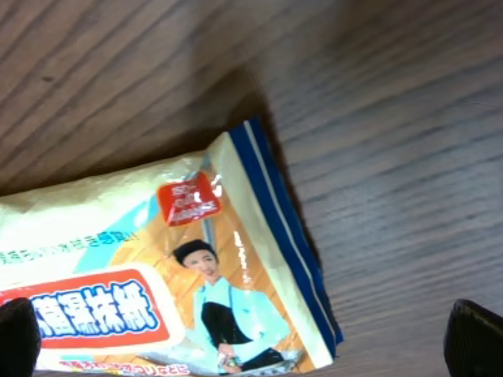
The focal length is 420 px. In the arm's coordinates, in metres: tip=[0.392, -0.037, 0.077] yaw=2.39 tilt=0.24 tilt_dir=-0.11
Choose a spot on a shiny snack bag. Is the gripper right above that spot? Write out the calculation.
Shiny snack bag: at (153, 253)
Spot straight below the gripper: (284, 141)
Error right in the picture ≈ -0.050 m
Error up in the picture ≈ -0.046 m
Picture right, in the arm's axes = (cos(yaw), sin(yaw)) = (cos(2.39), sin(2.39)) = (-0.731, 0.683)
Picture up, in the arm's axes = (-sin(yaw), cos(yaw)) = (-0.683, -0.731)
Move = error right × picture right + error up × picture up = -0.050 × (-0.731, 0.683) + (-0.046) × (-0.683, -0.731) = (0.068, -0.001) m
Goal = tip + move = (0.392, -0.037) + (0.068, -0.001) = (0.460, -0.038) m
Length of the move = √(0.068² + (-0.001)²) = 0.068 m
Lined up (within 0.02 m)? 0.068 ≥ 0.02, so no
